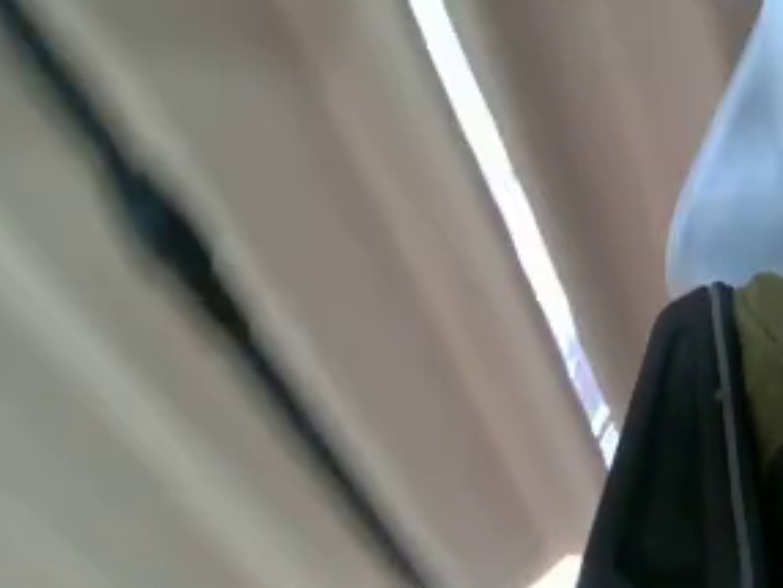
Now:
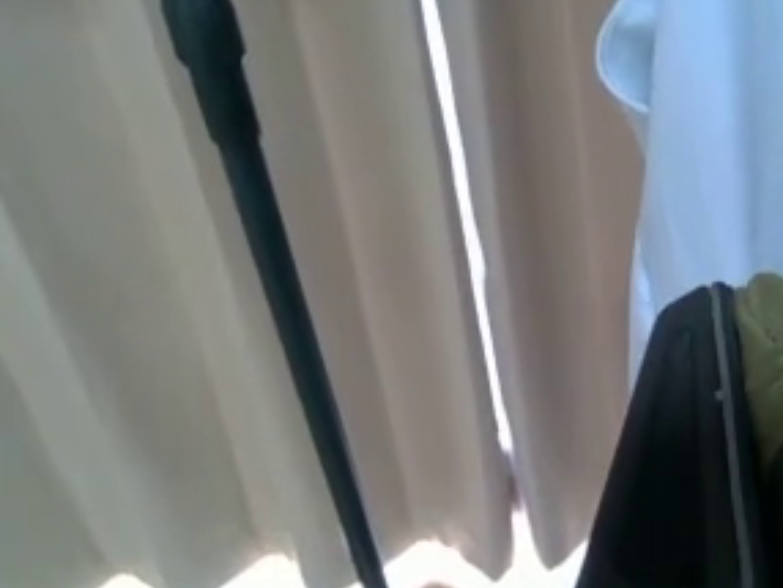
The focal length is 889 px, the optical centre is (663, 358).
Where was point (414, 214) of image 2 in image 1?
[489, 274]
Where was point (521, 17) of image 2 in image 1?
[556, 60]
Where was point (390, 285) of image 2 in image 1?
[481, 343]
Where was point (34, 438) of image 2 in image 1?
[192, 519]
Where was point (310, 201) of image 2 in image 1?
[384, 278]
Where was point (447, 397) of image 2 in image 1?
[559, 441]
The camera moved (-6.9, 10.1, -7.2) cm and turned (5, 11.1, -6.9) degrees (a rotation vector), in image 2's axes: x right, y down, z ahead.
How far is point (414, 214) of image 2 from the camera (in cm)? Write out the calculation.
In image 1: (489, 274)
Lens distortion: small
Without the rotation = (489, 274) rotated by (-5, -11.1, 6.9) degrees = (310, 317)
Parallax in x = 310 - 414 = -104 px
Pixels from centre = 310 - 663 = -353 px
Depth = (focal length × move right - pixels from centre × move ahead) / parallax = (889 × (-6.9) - (-353) × (-7.2)) / (-104) = (-6134.1 - 2541.6) / (-104) = -8675.7 / (-104) = 83.4 cm
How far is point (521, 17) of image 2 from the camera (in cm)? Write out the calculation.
In image 1: (556, 60)
Lens distortion: small
Without the rotation = (556, 60) rotated by (-5, -11.1, 6.9) degrees = (414, 113)
Parallax in x = 414 - 521 = -107 px
Pixels from centre = 414 - 663 = -249 px
Depth = (focal length × move right - pixels from centre × move ahead) / parallax = (889 × (-6.9) - (-249) × (-7.2)) / (-107) = (-6134.1 - 1792.8) / (-107) = -7926.9 / (-107) = 74.1 cm
